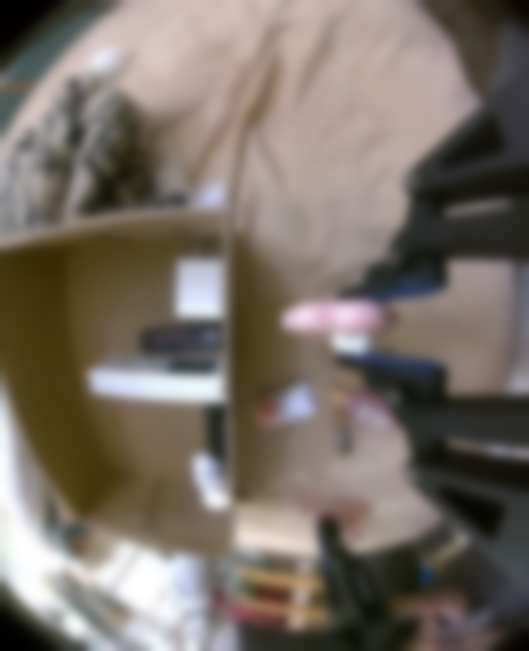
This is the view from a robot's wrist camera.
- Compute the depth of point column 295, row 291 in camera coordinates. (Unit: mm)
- 181 mm
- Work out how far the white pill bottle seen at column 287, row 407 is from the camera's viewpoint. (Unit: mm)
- 183 mm
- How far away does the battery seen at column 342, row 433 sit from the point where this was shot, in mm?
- 194 mm
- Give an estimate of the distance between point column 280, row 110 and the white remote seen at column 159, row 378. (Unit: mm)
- 230 mm
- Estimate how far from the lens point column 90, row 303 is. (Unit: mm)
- 186 mm
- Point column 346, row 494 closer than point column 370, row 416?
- no
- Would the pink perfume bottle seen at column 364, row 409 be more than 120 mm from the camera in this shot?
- yes
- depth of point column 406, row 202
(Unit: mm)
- 147 mm
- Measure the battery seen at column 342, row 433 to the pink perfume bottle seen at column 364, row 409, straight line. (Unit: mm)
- 33 mm
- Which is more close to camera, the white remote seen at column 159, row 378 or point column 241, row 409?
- the white remote seen at column 159, row 378
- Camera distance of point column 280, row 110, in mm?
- 145 mm
